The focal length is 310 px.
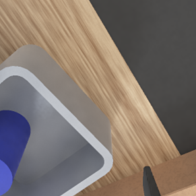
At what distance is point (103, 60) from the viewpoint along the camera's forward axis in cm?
20.0

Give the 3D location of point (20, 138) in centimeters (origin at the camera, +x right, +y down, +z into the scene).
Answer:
(-4.9, 2.6, 19.6)

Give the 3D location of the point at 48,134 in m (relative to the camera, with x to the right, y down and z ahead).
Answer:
(-0.036, 0.026, 0.221)

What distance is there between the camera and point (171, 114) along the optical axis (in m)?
0.217

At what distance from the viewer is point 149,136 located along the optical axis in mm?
225

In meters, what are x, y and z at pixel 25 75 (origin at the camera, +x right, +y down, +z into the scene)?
(-0.038, -0.012, 0.160)

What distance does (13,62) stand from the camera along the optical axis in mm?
163

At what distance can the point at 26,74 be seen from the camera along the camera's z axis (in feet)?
0.525

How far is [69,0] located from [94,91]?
2.44 inches

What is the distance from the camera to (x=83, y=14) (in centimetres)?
18.7

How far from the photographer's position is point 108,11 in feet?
0.613

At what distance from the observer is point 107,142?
0.615 feet

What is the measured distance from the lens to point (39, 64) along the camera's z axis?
0.175 m

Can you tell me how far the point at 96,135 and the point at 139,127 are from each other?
0.053 meters
